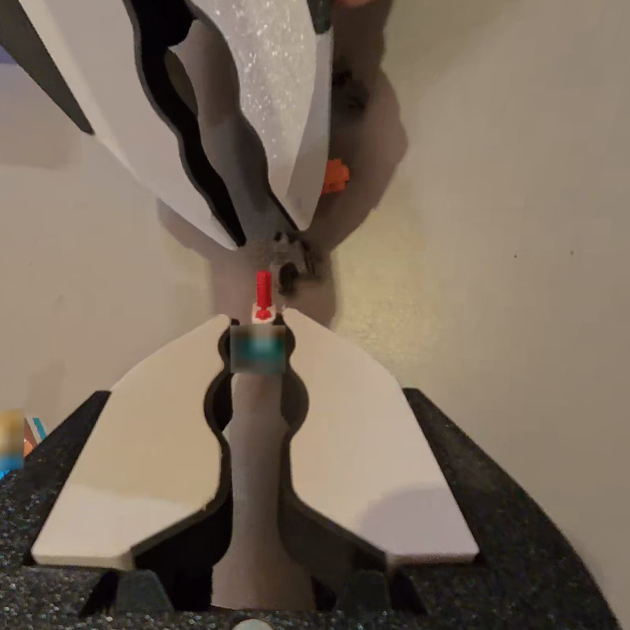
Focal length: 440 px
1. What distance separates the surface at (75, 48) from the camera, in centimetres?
Approx. 11.3 cm
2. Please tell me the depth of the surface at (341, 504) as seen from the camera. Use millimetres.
Approx. 70 mm
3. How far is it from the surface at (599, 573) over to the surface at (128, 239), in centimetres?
Approx. 19.8 cm
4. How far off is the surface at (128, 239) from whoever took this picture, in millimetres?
Approx. 184 mm
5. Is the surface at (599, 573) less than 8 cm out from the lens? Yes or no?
No
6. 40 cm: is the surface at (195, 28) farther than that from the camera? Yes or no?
No
